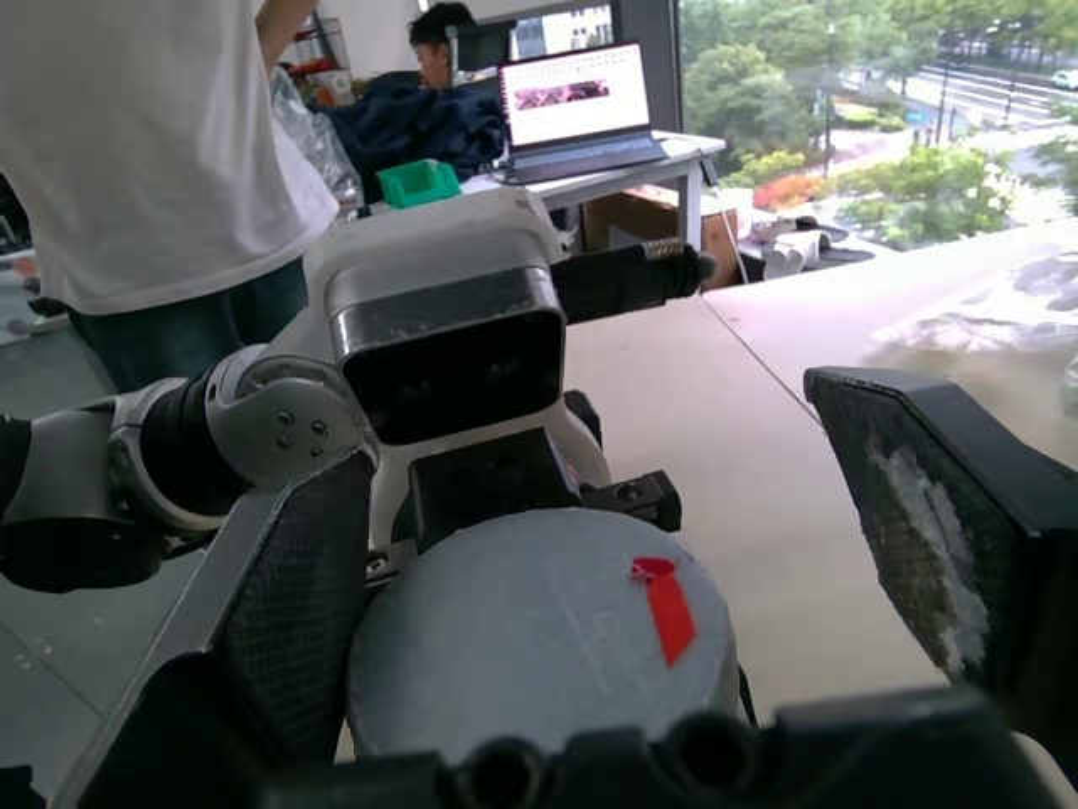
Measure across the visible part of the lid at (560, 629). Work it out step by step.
Real size ≈ 4.6 cm
Opposite edges: (353, 651), (726, 613)
Size in the image = √((726 − 353)² + (651 − 613)²) = 375 px
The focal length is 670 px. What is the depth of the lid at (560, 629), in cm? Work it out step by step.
Distance from the camera = focal length × real size / size in the image = 670 × 4.6 / 375 = 8.2 cm
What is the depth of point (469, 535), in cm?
9.6
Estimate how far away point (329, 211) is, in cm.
106.5
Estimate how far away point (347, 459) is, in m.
0.098
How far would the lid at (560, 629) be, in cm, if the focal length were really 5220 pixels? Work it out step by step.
Distance from the camera = focal length × real size / size in the image = 5220 × 4.6 / 375 = 64.0 cm
